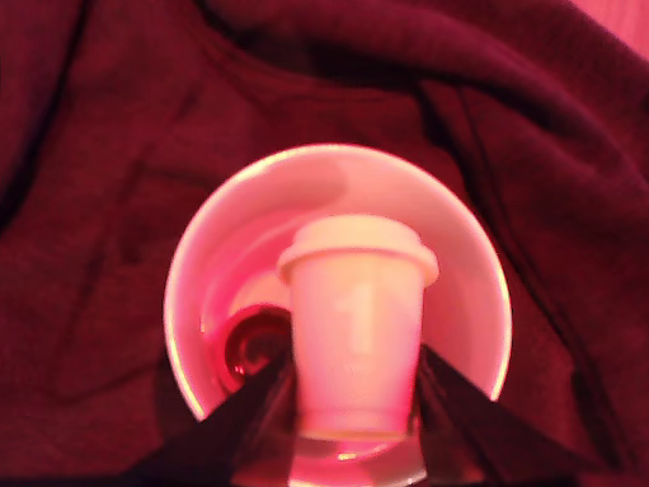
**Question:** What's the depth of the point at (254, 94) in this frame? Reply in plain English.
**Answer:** In this image, the depth of the point at (254, 94) is roughly 22 cm.

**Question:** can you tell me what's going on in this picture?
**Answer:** a gripper is holding a small pale cup-shaped object with a lid-like top and a faint 1 on it, over a round pale container with a dark round thing inside, on dark reddish fabric in pink light.

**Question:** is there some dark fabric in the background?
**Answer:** yes, there is

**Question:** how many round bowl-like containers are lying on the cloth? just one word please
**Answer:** one

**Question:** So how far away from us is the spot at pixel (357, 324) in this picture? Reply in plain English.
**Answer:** In camera coordinates, the spot at pixel (357, 324) has a depth of 12 cm.

